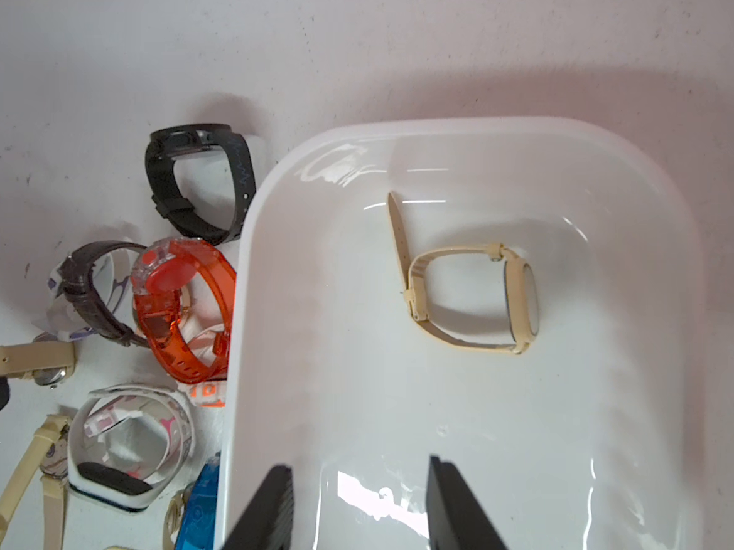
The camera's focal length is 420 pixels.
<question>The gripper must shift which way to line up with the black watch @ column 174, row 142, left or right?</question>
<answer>Left</answer>
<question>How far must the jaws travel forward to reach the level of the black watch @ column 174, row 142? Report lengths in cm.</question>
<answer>16.6 cm</answer>
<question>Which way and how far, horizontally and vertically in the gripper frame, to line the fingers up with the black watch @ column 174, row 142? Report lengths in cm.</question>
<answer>Left: 10.6 cm, up: 3.3 cm</answer>
